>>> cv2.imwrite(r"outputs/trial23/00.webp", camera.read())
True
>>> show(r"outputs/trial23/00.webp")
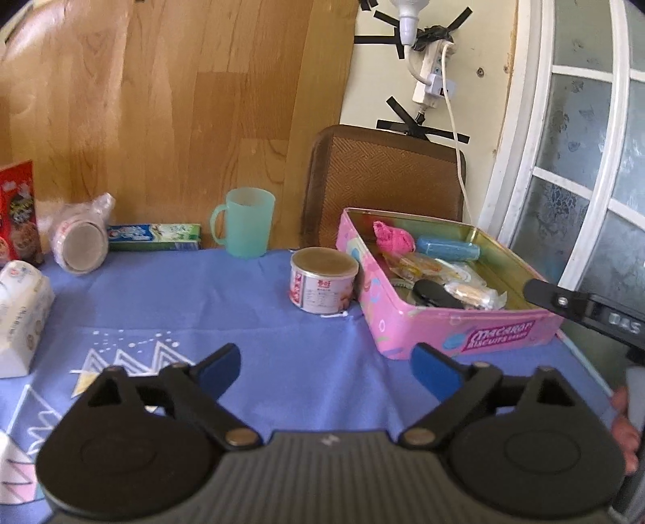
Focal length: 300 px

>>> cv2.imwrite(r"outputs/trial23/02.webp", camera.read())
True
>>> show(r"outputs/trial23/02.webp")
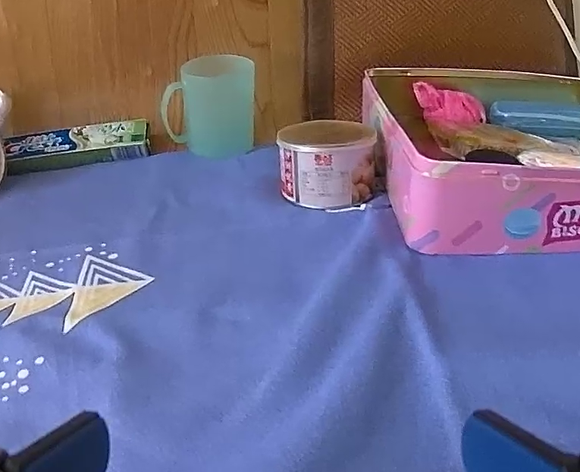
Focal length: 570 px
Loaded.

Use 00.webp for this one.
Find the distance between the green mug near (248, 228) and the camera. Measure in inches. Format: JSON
{"answer_in": 18}
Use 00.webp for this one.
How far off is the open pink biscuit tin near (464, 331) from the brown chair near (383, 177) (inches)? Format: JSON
{"answer_in": 14}
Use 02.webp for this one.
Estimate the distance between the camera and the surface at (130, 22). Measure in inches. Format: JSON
{"answer_in": 24}
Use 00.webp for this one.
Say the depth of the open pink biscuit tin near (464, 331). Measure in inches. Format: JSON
{"answer_in": 11}
